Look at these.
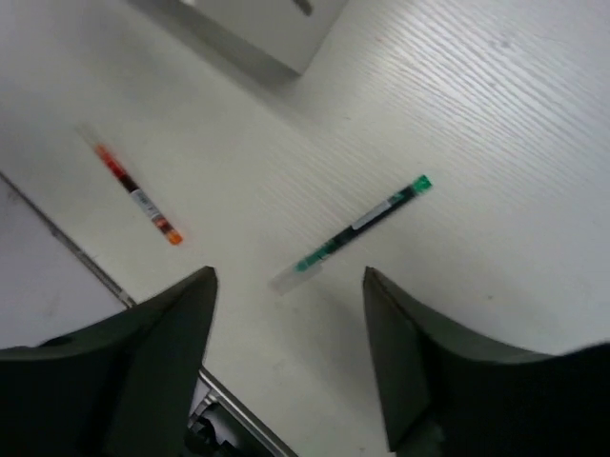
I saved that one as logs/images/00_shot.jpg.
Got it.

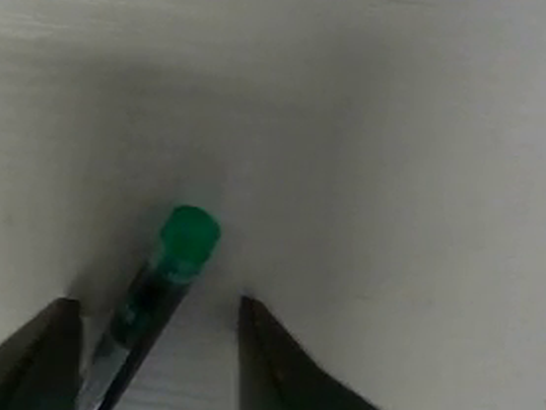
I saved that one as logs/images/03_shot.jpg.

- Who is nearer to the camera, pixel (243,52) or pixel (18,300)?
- pixel (243,52)
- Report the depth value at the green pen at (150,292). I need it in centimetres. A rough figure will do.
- 14 centimetres
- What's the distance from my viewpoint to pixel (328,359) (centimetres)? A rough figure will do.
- 16 centimetres
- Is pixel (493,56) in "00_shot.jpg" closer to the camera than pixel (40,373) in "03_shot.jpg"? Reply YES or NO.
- NO
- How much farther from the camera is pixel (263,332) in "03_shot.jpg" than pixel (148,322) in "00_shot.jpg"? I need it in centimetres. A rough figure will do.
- 4 centimetres
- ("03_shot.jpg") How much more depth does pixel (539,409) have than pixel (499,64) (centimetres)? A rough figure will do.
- 5 centimetres
